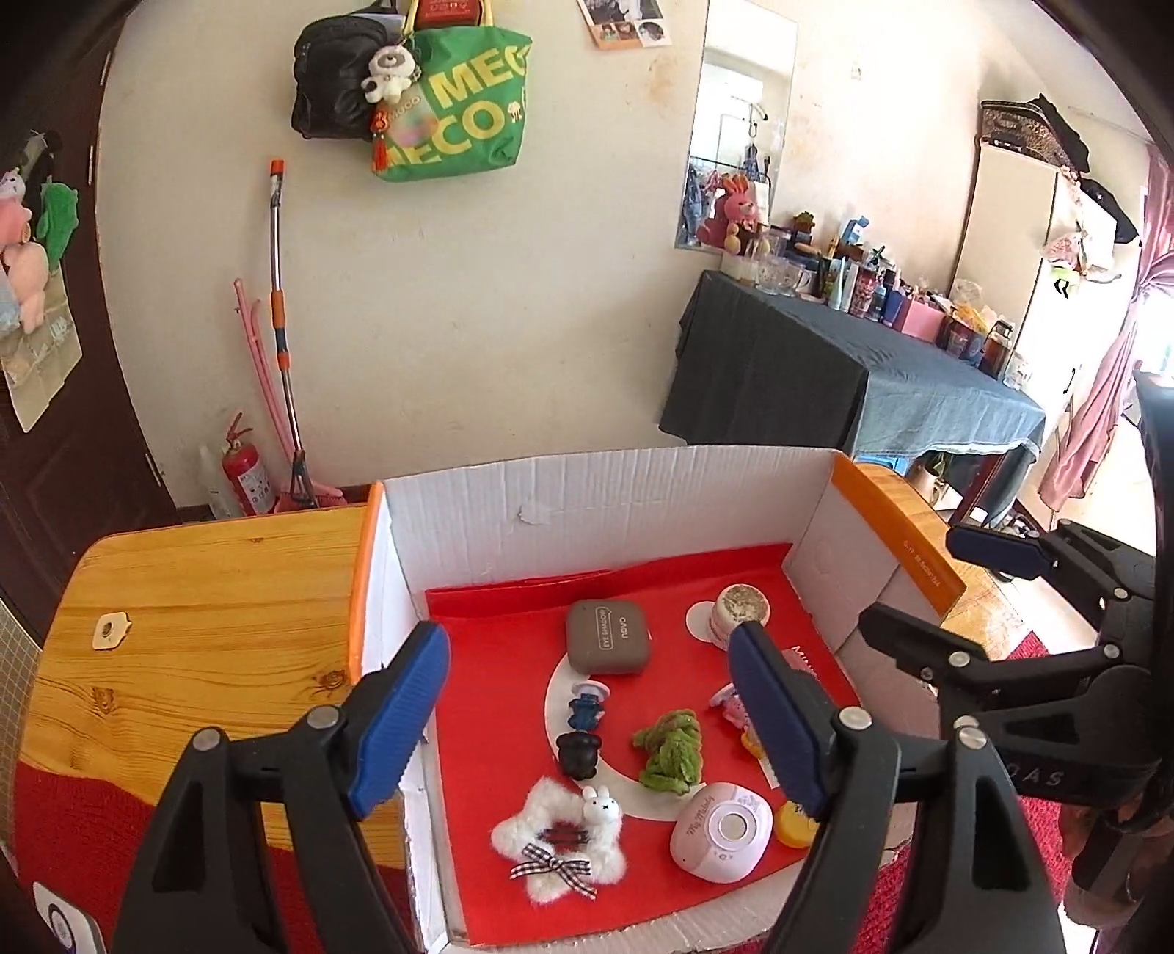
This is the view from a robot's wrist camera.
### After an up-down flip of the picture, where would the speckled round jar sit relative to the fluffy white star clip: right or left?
right

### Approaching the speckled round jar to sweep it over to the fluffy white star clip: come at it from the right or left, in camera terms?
right

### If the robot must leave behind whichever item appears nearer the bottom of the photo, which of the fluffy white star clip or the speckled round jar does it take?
the speckled round jar

